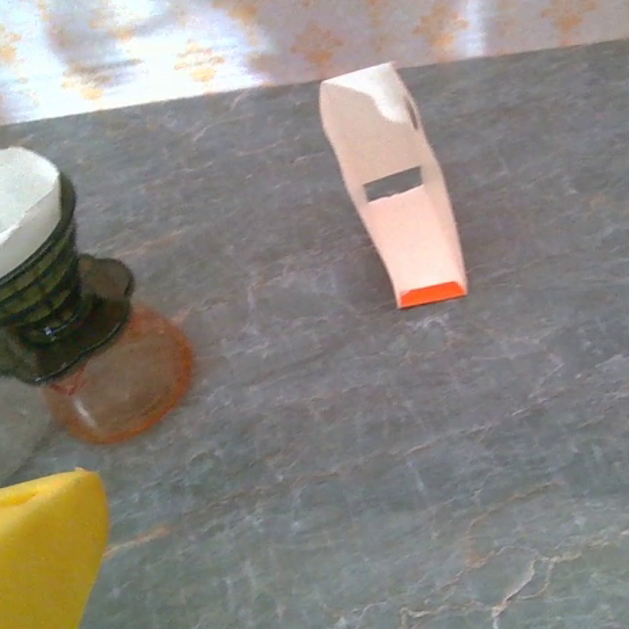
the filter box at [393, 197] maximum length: 7.1 inches.
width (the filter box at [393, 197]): 2.5 inches.
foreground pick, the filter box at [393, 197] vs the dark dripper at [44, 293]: The dark dripper.
